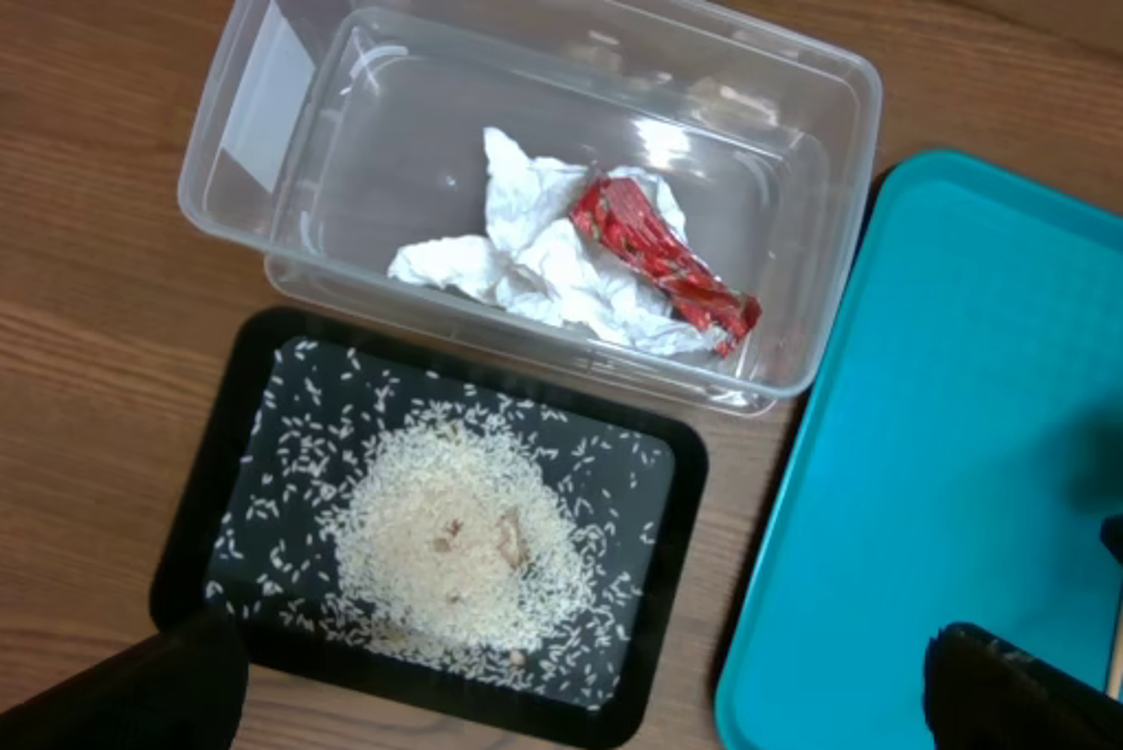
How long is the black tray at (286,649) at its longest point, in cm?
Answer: I'd guess 28.7 centimeters.
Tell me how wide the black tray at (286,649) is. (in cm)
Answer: I'd put it at 20.0 centimeters.
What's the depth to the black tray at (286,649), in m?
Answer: Close to 0.407 meters.
